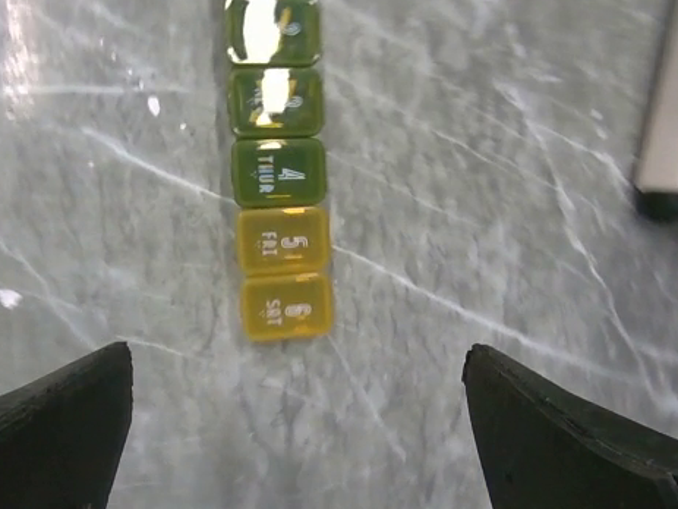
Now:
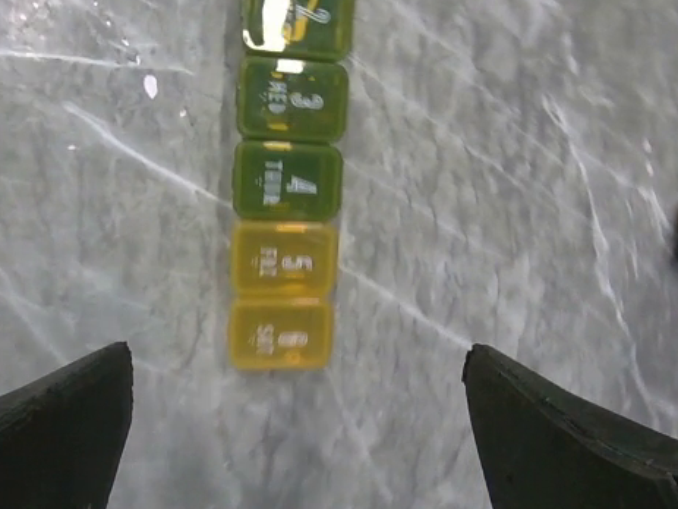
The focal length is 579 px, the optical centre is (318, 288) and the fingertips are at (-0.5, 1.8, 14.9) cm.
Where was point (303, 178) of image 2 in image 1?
[292, 169]
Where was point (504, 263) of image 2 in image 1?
[480, 230]
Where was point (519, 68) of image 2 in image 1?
[471, 57]
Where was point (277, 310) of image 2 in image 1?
[281, 285]
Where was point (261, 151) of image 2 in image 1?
[253, 149]
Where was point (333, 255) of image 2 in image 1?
[325, 233]
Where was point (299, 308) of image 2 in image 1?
[301, 282]
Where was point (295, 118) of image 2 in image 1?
[279, 117]
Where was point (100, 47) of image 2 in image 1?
[108, 78]
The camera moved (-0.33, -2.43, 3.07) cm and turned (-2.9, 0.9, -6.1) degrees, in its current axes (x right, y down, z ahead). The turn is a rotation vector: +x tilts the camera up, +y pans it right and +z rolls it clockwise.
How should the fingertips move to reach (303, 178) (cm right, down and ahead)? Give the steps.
In image 1: (292, 169)
Lens distortion: small
Corrected for the turn = (292, 169) rotated by (2.9, -0.9, 6.1) degrees = (297, 135)
Shift in y = 135 - 178 = -43 px
Pixels from centre = 135 - 288 = -153 px
Depth = (focal length × move down - pixels from centre × move ahead) / shift = (579 × (-2.43) - (-153) × 3.07) / (-43) = (-1406.97 - (-469.71)) / (-43) = -937.26 / (-43) = 21.8 cm
Right of the camera = (x - centre x) × depth / focal length = (303 - 318) × 21.8 / 579 = -0.6 cm
Down from the camera = (y - centre y) × depth / focal length = (178 - 288) × 21.8 / 579 = -4.1 cm
From the fingertips = (right, down, depth) - fingertips = (-0.6, -4.1, 21.8) - (-0.5, 1.8, 14.9) = (-0.1, -5.9, 6.9) cm
Is that point where the fingertips would close? no
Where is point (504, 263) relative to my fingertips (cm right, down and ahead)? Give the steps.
In image 1: (480, 230)
Lens distortion: small
Corrected for the turn = (480, 230) rotated by (2.9, -0.9, 6.1) degrees = (478, 218)
Shift in y = 218 - 263 = -45 px
Pixels from centre = 218 - 288 = -70 px
Depth = (focal length × move down - pixels from centre × move ahead) / shift = (579 × (-2.43) - (-70) × 3.07) / (-45) = (-1406.97 - (-214.9)) / (-45) = -1192.07 / (-45) = 26.5 cm
Right of the camera = (x - centre x) × depth / focal length = (504 - 318) × 26.5 / 579 = 8.5 cm
Down from the camera = (y - centre y) × depth / focal length = (263 - 288) × 26.5 / 579 = -1.1 cm
From the fingertips = (right, down, depth) - fingertips = (8.5, -1.1, 26.5) - (-0.5, 1.8, 14.9) = (9.0, -2.9, 11.6) cm
Is that point where the fingertips would close? no
